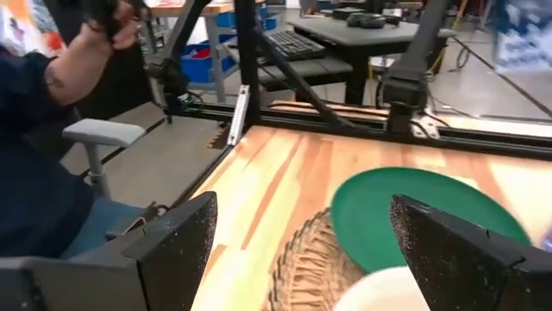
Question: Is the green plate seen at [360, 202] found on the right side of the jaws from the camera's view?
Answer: Yes.

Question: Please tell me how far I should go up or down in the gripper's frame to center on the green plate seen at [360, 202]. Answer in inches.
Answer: It's 6.8 in down in the gripper's frame.

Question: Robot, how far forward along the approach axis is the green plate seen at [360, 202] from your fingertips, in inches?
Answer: 12.1 in in the pointing direction.

